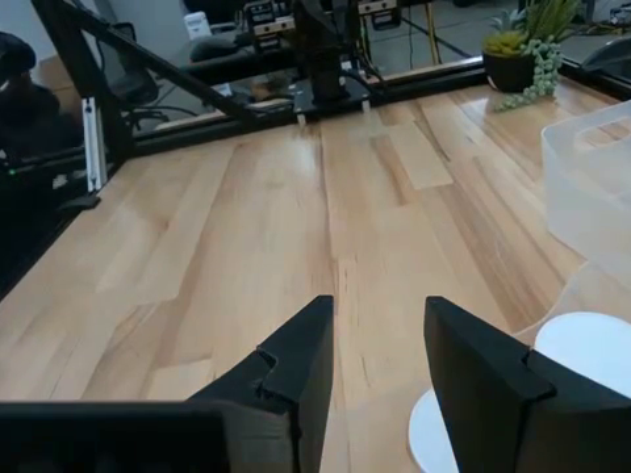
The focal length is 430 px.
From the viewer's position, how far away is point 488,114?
568mm

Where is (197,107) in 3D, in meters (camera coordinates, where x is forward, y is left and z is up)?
(0.801, 0.214, 0.237)

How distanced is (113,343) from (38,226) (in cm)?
32.4

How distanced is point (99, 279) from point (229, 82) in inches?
30.13

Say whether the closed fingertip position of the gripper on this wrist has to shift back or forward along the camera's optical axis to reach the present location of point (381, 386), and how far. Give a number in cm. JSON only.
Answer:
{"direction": "forward", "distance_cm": 14.5}

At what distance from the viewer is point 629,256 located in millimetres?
269

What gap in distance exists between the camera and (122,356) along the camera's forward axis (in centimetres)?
32.8

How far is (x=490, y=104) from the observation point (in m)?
0.599

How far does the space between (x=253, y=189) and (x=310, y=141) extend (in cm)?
14.6

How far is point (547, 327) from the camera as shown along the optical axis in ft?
0.571

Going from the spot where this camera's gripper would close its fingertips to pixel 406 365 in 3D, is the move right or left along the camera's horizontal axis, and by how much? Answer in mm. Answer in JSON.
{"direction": "right", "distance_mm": 38}

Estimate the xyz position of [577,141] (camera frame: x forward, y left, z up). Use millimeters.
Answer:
(317, -204, 74)

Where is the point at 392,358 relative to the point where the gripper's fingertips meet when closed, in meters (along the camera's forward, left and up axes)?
(0.160, -0.031, -0.058)

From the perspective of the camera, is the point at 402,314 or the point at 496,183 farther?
the point at 496,183

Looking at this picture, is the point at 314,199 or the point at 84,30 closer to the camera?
the point at 314,199

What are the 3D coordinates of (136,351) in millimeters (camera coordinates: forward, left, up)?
(329, 134, -86)

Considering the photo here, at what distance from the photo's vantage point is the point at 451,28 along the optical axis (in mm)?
5137

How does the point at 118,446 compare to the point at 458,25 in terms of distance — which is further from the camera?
the point at 458,25

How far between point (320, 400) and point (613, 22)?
201.42 inches

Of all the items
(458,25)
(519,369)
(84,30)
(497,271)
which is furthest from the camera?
(458,25)

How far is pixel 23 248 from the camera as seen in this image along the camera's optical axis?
0.524 m

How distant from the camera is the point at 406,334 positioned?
282 mm

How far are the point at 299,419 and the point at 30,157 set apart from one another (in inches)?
35.19

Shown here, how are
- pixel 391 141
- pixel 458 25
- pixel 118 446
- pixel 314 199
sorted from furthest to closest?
pixel 458 25 → pixel 391 141 → pixel 314 199 → pixel 118 446

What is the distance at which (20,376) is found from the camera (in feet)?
1.099

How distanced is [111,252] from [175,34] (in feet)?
15.820

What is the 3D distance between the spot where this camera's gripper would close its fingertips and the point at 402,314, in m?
0.198
